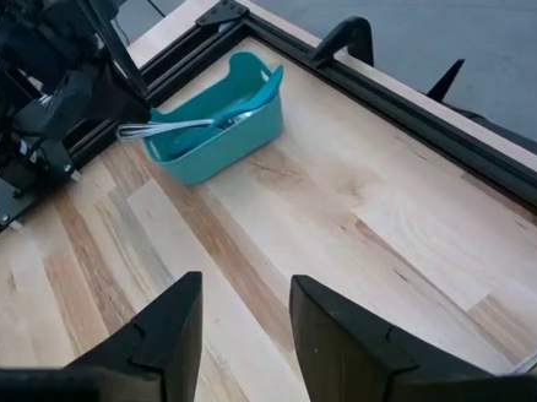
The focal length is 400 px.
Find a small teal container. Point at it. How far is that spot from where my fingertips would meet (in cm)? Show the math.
Where the fingertips would meet: at (249, 289), depth ≈ 10.9 cm
Small teal container: at (195, 151), depth ≈ 41.4 cm
Ahead = object depth − fingertip depth = 41.4 − 10.9 = 30.5 cm
Right of the fingertips ≈ -2.6 cm
Down from the fingertips ≈ -9.2 cm
Distance = √(ahead² + right² + down²) = √(30.5² + (-2.6)² + (-9.2)²) = 32.0 cm
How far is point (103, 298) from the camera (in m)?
0.434
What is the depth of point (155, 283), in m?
0.418
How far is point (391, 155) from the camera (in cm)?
38.5
